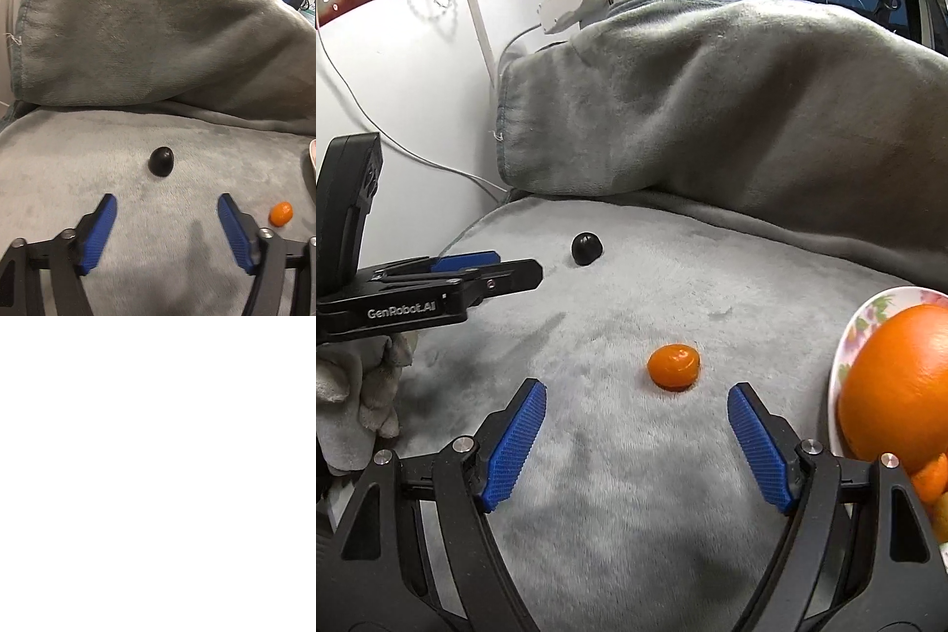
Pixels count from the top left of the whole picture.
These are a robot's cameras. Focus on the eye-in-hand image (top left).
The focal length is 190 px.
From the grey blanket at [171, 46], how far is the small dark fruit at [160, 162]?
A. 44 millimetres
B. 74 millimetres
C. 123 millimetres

C.

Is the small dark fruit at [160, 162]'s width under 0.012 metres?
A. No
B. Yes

A.

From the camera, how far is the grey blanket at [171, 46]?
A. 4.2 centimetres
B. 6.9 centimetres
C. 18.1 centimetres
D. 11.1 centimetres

C.

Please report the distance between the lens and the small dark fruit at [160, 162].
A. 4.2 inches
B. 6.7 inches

B.

